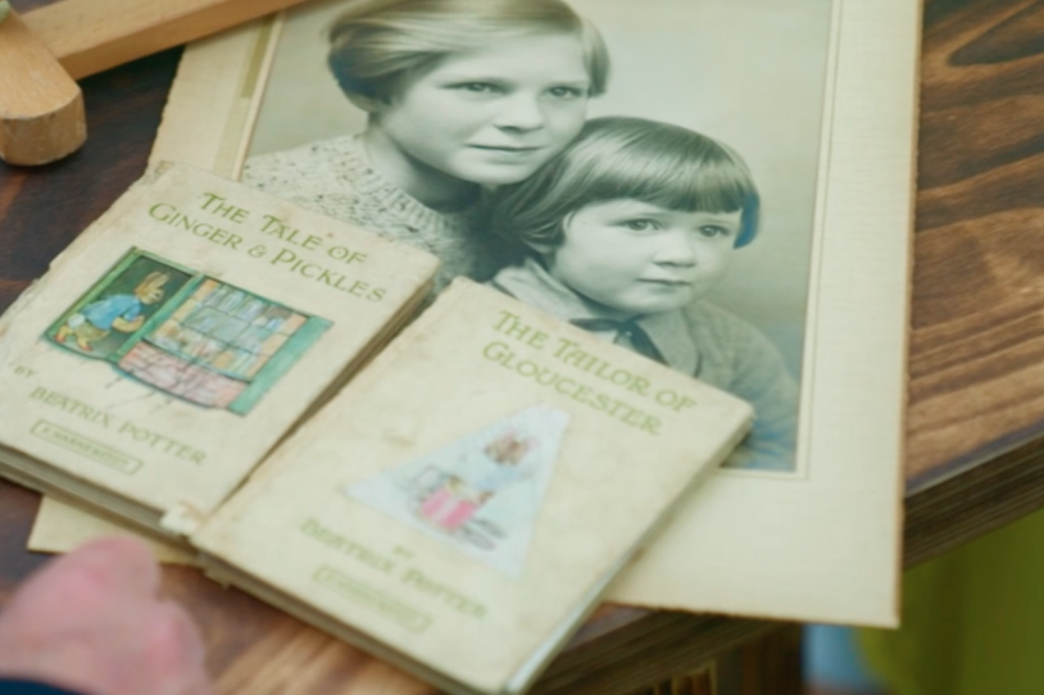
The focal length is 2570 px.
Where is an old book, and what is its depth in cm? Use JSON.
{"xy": [169, 346], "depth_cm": 86.9}
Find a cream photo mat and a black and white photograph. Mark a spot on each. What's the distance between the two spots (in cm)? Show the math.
Cream photo mat: pixel (806, 201), depth ≈ 91.7 cm
Black and white photograph: pixel (581, 146), depth ≈ 94.1 cm
Offset across the image ≈ 8.0 cm
Depth offset = 94.1 − 91.7 = 2.4 cm
Total distance = √(offset across the image² + depth offset²) = √(8.0² + 2.4²) = 8.4 cm
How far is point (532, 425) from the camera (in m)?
0.833
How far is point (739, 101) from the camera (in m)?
0.956
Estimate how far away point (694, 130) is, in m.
0.945
